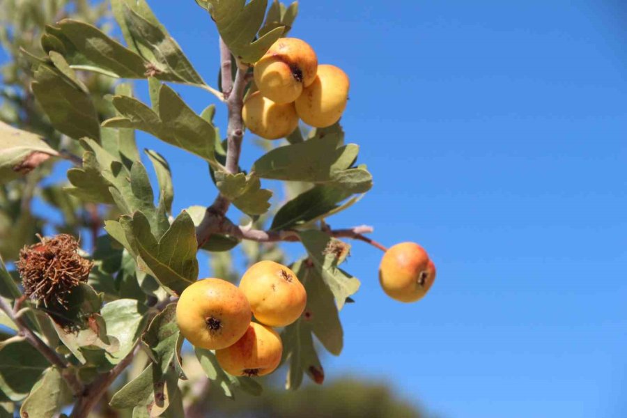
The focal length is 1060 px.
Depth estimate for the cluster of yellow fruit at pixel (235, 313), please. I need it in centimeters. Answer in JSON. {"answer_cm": 26.7}
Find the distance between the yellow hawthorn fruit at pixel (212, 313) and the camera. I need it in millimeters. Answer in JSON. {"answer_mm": 265}
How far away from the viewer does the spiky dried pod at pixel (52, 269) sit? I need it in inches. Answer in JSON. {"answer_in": 11.7}
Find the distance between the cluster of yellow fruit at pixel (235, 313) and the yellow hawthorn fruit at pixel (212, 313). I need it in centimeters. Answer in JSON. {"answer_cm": 0.6}
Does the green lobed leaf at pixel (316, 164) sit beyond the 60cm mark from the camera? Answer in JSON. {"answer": false}
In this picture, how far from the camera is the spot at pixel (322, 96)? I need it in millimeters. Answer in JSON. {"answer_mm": 315}
